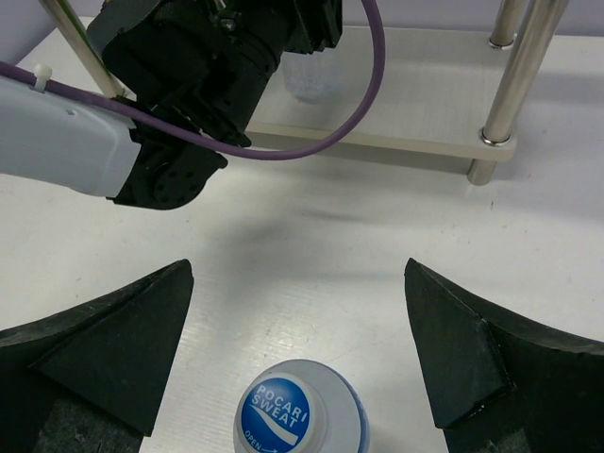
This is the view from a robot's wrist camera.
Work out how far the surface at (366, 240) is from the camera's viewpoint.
39.6 cm
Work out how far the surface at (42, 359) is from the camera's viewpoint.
6.8 cm
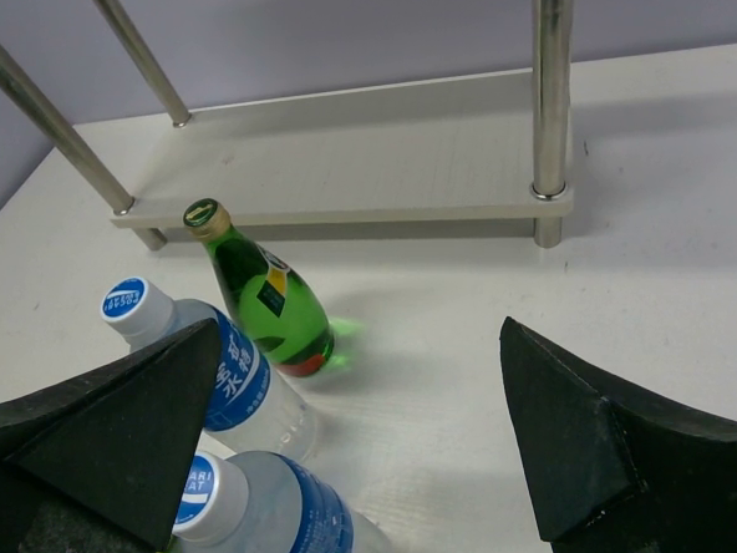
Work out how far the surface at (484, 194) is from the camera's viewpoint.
42.5 cm
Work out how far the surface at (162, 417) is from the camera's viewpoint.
11.3 cm
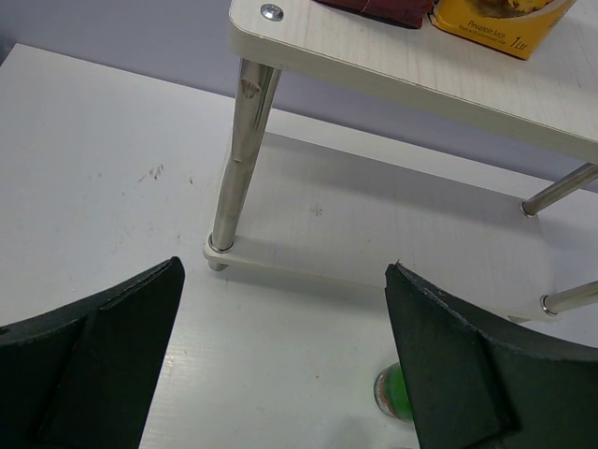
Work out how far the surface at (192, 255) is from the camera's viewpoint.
47.5 cm
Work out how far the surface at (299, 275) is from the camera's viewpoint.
43.9 cm
